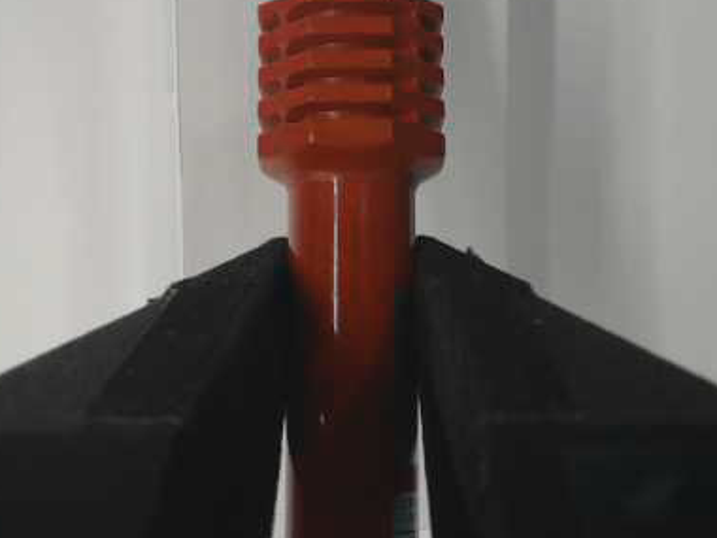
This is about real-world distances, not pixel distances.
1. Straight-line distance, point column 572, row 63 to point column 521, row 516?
~0.162 m
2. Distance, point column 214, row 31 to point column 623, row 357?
Best guess: 0.126 m.
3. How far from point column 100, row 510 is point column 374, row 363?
Roughly 0.078 m.
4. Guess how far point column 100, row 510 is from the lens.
Looks like 0.071 m.
